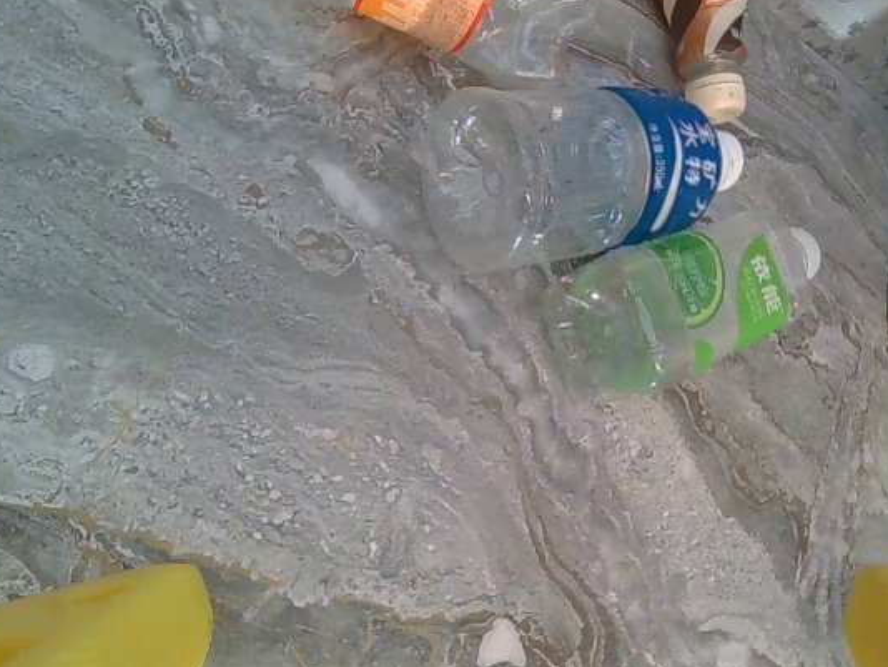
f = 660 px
[request] To group a napkin with the green-label bottle at (684,305), which side of the photo, left or right, should it be placed on?
[reply] right
[request] Which of the blue-label bottle at (576,172) or the green-label bottle at (684,305) leaves more empty space between itself and the top of the image?
[reply] the green-label bottle
[request] After exchanging the two side halves of this picture, would the left half contain the green-label bottle at (684,305)?
[reply] yes
